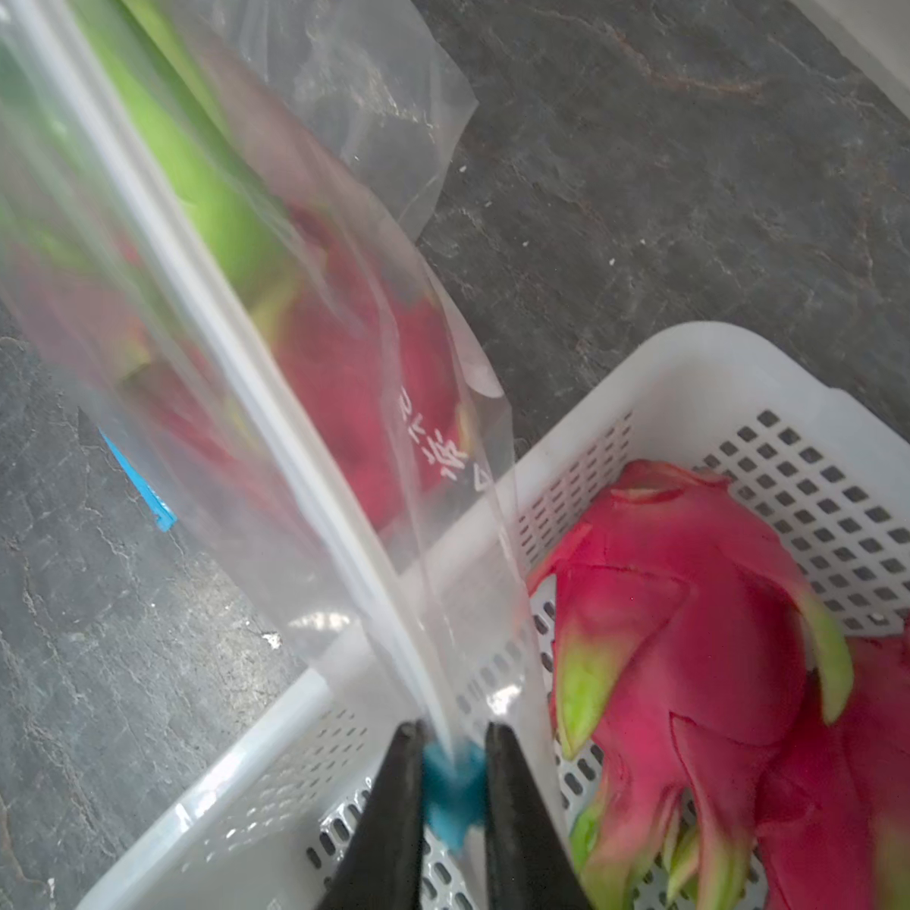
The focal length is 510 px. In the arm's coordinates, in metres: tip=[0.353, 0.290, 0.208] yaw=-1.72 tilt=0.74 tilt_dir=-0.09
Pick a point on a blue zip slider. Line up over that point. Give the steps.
Blue zip slider: at (453, 789)
Where the gripper would land: (466, 746)
Error right in the picture ≈ -0.002 m
Error up in the picture ≈ -0.003 m
Picture right, in the arm's axes = (cos(yaw), sin(yaw)) = (cos(-1.72), sin(-1.72)) = (-0.149, -0.989)
Picture up, in the arm's axes = (-sin(yaw), cos(yaw)) = (0.989, -0.149)
Move = error right * picture right + error up * picture up = -0.002 * (-0.149, -0.989) + (-0.003) * (0.989, -0.149) = (-0.003, 0.002) m
Target = tip + move = (0.353, 0.290) + (-0.003, 0.002) = (0.350, 0.292) m
Distance to move = sqrt((-0.003)^2 + 0.002^2) = 0.004 m
Lined up before the move (within 0.02 m)? 0.004 < 0.02, so yes
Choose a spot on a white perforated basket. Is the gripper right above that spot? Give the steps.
White perforated basket: at (707, 338)
Where the gripper would land: (466, 746)
Error right in the picture ≈ 0.091 m
Error up in the picture ≈ 0.122 m
Picture right, in the arm's axes = (cos(yaw), sin(yaw)) = (cos(-1.72), sin(-1.72)) = (-0.149, -0.989)
Picture up, in the arm's axes = (-sin(yaw), cos(yaw)) = (0.989, -0.149)
Move = error right * picture right + error up * picture up = 0.091 * (-0.149, -0.989) + 0.122 * (0.989, -0.149) = (0.107, -0.108) m
Target = tip + move = (0.353, 0.290) + (0.107, -0.108) = (0.460, 0.182) m
Distance to move = sqrt(0.107^2 + (-0.108)^2) = 0.152 m
Lined up (within 0.02 m)? 0.152 >= 0.02, so no
